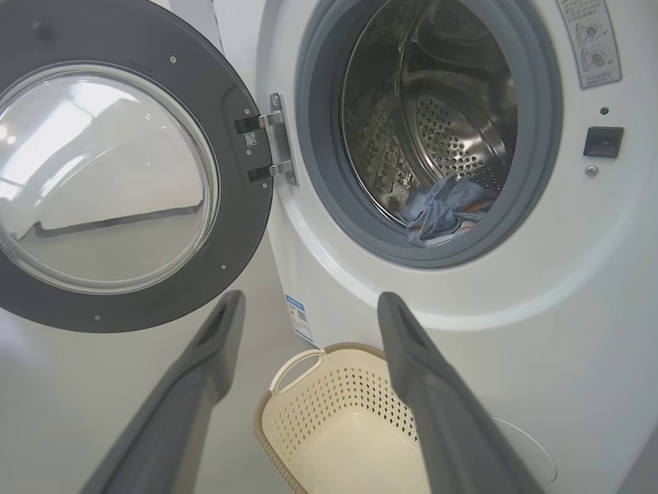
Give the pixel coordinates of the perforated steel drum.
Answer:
x=445, y=123
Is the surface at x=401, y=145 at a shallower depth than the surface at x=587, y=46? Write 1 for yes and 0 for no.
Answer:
0
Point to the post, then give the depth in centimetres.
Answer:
I can't tell, because I don't see any post.
